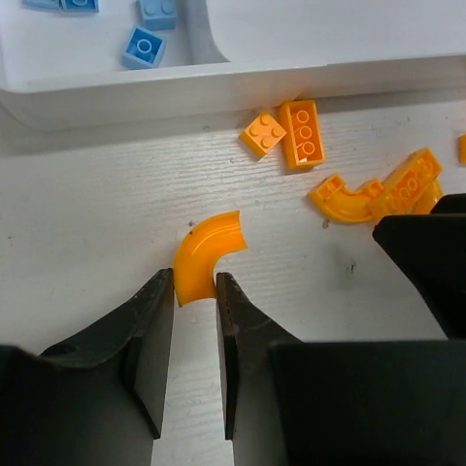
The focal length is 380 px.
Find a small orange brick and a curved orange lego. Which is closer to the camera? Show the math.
Small orange brick: at (264, 133), depth ≈ 18.5 cm
Curved orange lego: at (215, 238), depth ≈ 14.7 cm
Comparison: 14.7 < 18.5
Closer to the camera: curved orange lego
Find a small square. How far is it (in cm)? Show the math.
Location: (158, 14)
Opposite edges: (142, 15), (176, 15)
Span in pixels = 176 − 142 = 34 px
Actual span ≈ 1.6 cm
Depth = focal length × actual span / span in pixels = 380 × 1.6 / 34 = 17.9 cm
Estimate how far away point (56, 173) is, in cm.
17.2
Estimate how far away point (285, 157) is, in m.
0.20
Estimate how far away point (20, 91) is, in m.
0.13
